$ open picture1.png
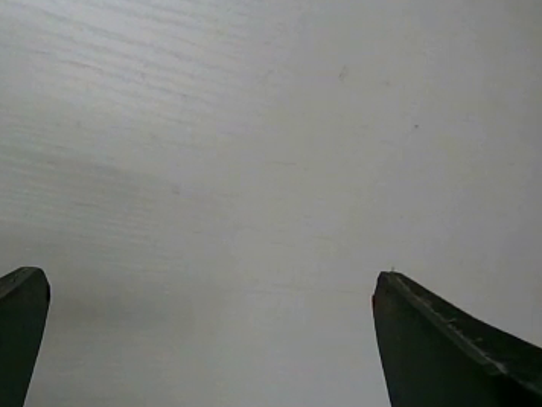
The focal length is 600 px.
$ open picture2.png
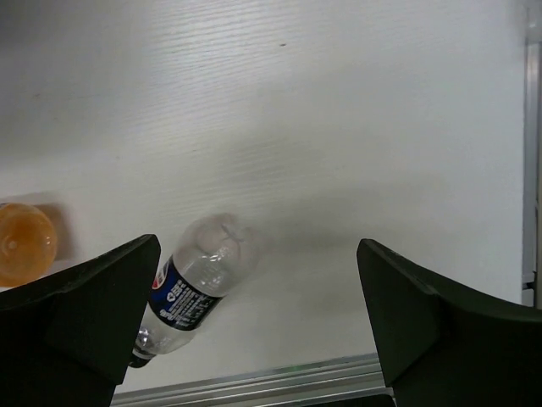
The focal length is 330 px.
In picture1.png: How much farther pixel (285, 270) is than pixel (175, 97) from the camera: 1.7 inches.
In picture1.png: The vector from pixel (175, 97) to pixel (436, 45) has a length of 5.5 inches.
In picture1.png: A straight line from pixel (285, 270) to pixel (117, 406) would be 4.1 inches long.
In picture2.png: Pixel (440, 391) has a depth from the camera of 3.1 inches.
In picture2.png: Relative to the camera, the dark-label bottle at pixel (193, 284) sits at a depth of 9.9 inches.
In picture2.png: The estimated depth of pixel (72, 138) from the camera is 11.0 inches.
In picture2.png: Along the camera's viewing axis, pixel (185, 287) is 10.0 inches out.
